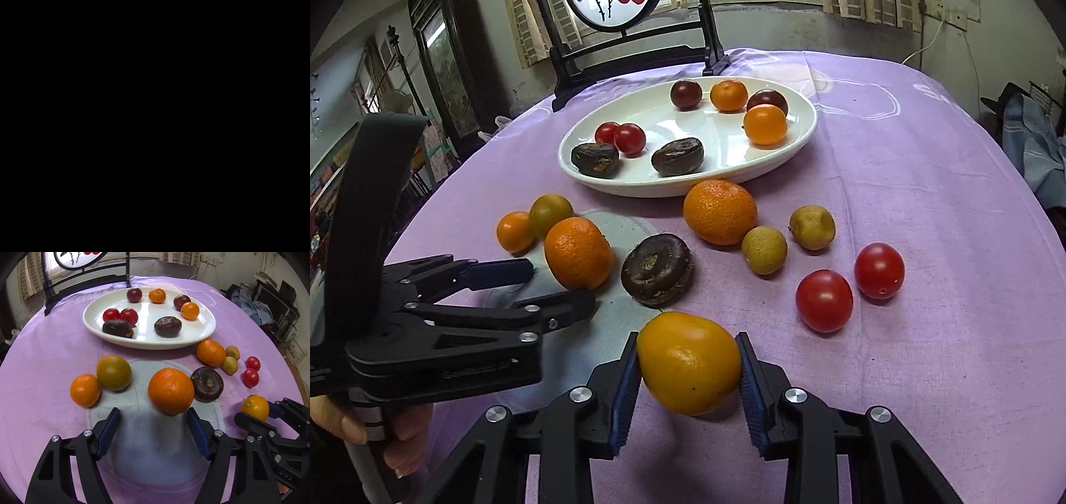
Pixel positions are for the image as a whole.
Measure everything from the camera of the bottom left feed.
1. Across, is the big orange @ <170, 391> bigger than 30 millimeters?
yes
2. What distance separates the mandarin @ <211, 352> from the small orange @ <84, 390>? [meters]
I'd say 0.154 meters.
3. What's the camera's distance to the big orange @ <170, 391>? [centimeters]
It's about 9.7 centimeters away.
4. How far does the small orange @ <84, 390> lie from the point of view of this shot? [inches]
The depth is 4.1 inches.
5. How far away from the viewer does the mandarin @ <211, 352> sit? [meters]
Somewhere near 0.139 meters.
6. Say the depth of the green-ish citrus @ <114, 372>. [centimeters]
It's roughly 11.2 centimeters from the lens.
